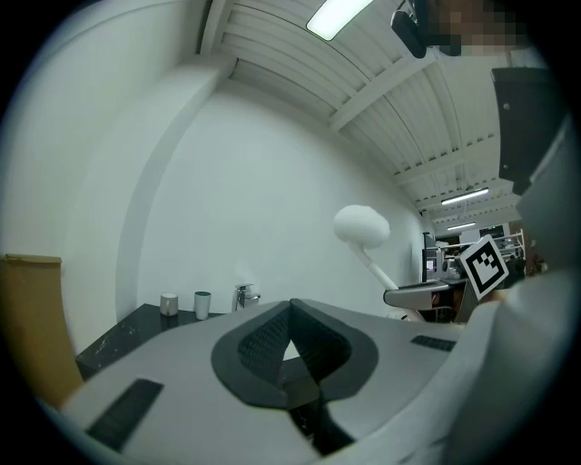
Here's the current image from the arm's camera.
Operator: Estimate how far from the lens the spot at pixel column 345, row 267 is. Measure in m.
Robot: approx. 1.29m
Operator: distance camera the spot at pixel column 336, row 290
Measure in m.
Robot: approx. 1.19m
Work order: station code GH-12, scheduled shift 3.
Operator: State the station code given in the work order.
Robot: The station code is GH-12.
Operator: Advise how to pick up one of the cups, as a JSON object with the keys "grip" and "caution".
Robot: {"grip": "close the jaws gently around the sides of the cup", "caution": "keep it upright and avoid knocking the other cup or the tap"}
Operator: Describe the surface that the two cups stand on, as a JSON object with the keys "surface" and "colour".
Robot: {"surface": "countertop", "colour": "black"}
Operator: Taking depth into account, what's the distance between the spot at pixel column 259, row 241 and the brush seen at column 361, row 227, in m?
Robot: approx. 0.73m
Operator: Is the camera closer to the spot at pixel column 346, row 115 than to the brush seen at column 361, row 227?
Robot: nope
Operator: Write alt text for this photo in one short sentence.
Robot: A wide-angle view past a dark gripper shows a white room with two cups, a metal tap and a white round-headed tool on a stick.
